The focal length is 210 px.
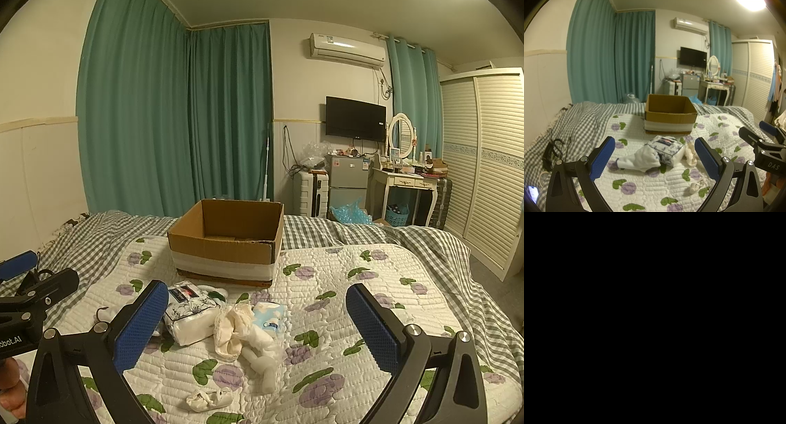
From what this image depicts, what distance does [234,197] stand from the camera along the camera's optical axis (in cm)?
247.6

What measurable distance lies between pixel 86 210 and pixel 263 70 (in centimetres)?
217.2

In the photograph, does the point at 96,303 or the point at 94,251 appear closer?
the point at 96,303

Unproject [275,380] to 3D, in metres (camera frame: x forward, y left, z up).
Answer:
(0.220, -0.020, -0.225)

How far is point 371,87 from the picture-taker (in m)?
1.918

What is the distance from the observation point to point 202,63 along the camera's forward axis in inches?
76.78

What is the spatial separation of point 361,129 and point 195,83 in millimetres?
1892

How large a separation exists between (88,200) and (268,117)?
193.7cm

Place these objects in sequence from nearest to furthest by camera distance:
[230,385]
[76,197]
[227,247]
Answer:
[230,385], [227,247], [76,197]

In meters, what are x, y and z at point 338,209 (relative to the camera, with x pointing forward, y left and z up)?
(1.773, -0.659, 0.025)

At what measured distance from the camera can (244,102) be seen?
2135 millimetres

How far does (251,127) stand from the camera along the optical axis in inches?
87.61

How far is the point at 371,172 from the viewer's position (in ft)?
6.837

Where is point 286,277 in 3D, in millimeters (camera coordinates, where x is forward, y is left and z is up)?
(446, -54, -141)

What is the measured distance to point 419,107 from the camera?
184.4cm

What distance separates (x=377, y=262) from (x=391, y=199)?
82.87 inches

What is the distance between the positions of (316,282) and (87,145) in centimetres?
114.2

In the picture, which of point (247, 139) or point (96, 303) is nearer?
point (96, 303)

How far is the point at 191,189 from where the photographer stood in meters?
2.315

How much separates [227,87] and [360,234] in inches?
85.81

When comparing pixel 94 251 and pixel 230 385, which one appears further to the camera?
pixel 94 251

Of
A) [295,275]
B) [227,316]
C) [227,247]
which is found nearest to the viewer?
[227,316]

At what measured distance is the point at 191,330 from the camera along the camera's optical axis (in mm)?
266
